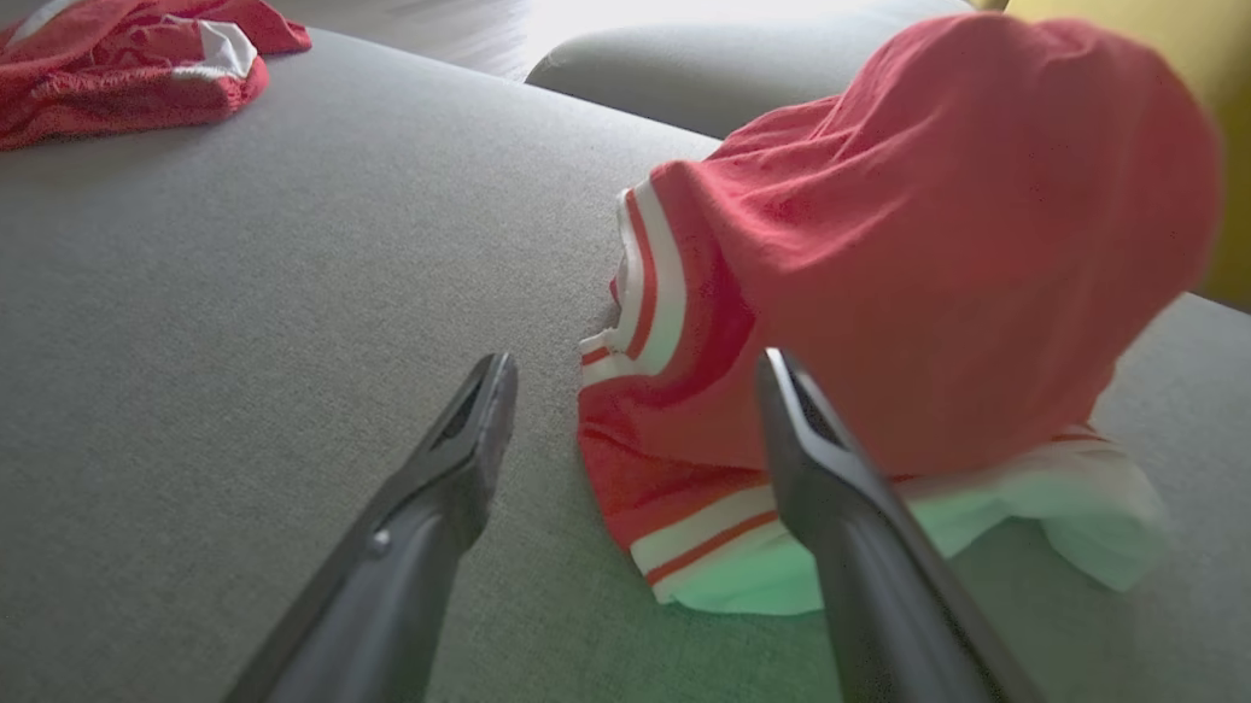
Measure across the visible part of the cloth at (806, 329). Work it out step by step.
Real size ≈ 17.1 cm
Edge pixels: (583, 452), (1203, 112)
Size in pixels = √((1203 − 583)² + (452 − 112)²) = 707 px
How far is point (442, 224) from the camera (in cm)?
28.0
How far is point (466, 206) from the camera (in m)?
0.295
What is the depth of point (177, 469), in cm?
17.6
